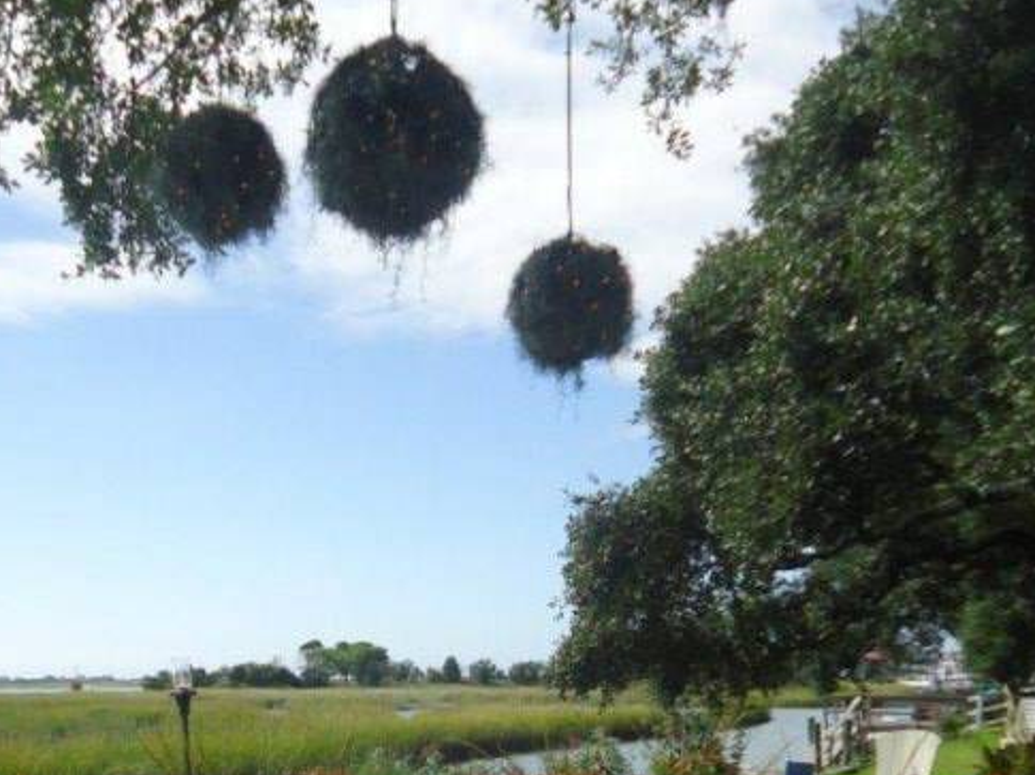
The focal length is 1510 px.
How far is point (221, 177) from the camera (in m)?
2.758
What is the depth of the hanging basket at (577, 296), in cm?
295.1
